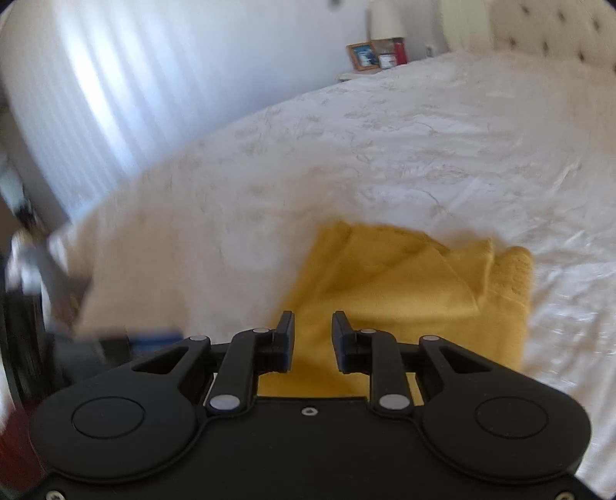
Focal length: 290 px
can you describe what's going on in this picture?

a black gripper is pointed at a crumpled mustard-yellow piece of cloth lying on a bed with a pale cover. behind it there's a headboard and a bedside spot with a lamp and a framed picture. the left side is blurry, with some dark shapes near the edge.

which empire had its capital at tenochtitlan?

the aztec empire

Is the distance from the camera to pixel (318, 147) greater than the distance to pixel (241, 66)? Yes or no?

No.

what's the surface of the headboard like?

it's padded with a button-tufted look.

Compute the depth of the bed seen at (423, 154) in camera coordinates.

About 40 cm from the camera.

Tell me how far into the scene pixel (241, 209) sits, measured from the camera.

Close to 41 cm.

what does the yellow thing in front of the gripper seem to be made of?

it looks like soft fabric.

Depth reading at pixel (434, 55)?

The depth is 114 cm.

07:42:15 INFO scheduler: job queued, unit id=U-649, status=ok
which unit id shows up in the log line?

the unit id is U-649.

